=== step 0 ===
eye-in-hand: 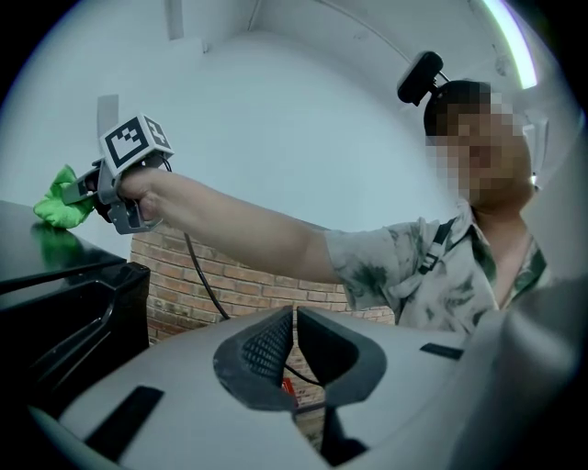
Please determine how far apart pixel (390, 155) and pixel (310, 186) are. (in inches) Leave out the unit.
31.7
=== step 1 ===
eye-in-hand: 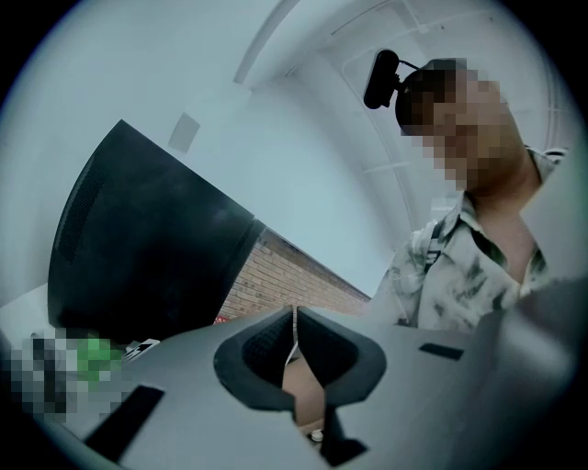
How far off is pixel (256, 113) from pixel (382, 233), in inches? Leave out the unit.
123.3
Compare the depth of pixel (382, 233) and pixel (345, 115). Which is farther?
pixel (382, 233)
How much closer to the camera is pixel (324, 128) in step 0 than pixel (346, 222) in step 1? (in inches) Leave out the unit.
50.6
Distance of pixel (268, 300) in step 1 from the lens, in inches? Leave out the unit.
54.0
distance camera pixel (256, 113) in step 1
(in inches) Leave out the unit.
39.9
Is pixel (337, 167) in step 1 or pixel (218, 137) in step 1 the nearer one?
pixel (218, 137) in step 1
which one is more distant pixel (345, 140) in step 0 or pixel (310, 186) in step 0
pixel (345, 140) in step 0
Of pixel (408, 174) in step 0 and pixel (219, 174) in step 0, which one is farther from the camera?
pixel (408, 174) in step 0
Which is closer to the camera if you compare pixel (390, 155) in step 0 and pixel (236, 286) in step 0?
pixel (236, 286) in step 0
